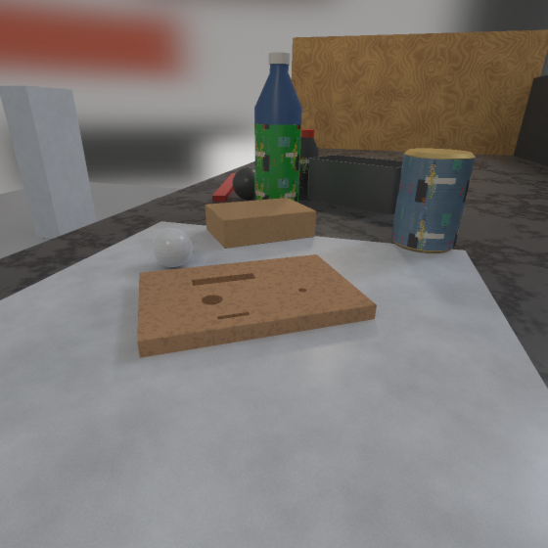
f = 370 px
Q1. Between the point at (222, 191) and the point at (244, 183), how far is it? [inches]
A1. 3

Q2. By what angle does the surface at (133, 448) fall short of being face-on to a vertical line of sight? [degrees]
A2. 0

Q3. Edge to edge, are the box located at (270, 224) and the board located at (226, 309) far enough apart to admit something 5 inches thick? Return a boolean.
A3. false

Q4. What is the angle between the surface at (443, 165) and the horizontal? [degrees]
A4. 90

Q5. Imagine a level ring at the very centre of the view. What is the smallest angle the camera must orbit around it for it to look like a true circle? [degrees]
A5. 66

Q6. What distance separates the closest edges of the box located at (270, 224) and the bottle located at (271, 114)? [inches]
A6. 1

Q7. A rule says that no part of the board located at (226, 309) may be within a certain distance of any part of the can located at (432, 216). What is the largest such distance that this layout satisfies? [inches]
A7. 5

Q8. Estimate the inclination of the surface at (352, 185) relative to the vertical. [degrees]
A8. 0

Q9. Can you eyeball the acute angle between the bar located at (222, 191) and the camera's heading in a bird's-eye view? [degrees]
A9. 1

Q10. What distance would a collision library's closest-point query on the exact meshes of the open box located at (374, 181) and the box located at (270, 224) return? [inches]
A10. 6

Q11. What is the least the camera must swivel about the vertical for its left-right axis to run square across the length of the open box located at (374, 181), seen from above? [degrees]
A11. 50

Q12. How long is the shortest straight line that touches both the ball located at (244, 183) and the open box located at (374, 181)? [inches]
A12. 3

